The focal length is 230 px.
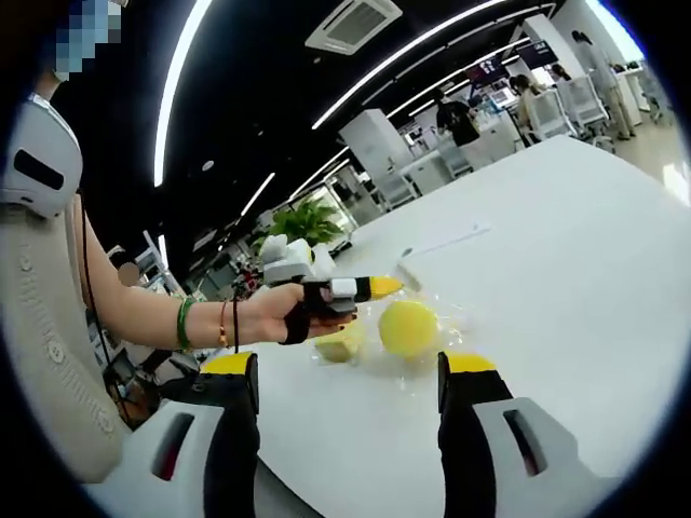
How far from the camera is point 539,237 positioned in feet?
0.965

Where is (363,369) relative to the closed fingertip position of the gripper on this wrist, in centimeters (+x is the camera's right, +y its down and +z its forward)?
(1.5, 12.9, 20.7)

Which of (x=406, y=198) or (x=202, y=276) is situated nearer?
(x=406, y=198)

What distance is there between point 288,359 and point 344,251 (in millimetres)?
692

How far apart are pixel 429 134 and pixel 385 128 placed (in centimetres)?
114.1

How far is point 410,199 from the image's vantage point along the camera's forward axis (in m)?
3.299

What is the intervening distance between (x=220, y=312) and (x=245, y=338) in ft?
0.151

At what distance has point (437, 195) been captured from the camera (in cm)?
94.1

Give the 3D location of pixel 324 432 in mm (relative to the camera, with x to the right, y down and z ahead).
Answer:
(-32, 251, 250)

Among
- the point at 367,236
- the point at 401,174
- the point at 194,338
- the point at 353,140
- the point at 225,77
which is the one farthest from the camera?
the point at 353,140

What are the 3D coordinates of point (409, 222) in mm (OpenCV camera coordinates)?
(246, -127, 865)

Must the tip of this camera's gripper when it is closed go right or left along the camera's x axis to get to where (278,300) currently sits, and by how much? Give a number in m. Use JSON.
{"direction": "left", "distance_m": 0.097}

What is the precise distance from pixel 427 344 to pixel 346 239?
1.014m

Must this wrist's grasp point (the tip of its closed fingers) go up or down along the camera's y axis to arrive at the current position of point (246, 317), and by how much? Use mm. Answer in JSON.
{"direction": "down", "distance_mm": 22}

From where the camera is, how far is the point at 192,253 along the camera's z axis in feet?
16.700

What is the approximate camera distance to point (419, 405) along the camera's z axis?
21.5cm

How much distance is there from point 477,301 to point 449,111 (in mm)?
2730

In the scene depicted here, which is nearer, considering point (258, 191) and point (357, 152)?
point (258, 191)

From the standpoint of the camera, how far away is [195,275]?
516.5 cm

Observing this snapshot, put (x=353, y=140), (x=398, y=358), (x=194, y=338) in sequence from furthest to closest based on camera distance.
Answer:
(x=353, y=140) > (x=398, y=358) > (x=194, y=338)

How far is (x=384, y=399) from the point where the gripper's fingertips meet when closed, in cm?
18.8

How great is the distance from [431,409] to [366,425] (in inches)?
3.43

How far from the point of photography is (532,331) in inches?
7.38

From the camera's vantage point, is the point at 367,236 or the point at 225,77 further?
the point at 225,77

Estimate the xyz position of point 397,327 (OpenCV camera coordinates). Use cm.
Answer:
(6.3, 8.9, 26.6)

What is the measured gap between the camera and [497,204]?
501 millimetres

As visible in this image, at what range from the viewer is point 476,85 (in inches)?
81.74
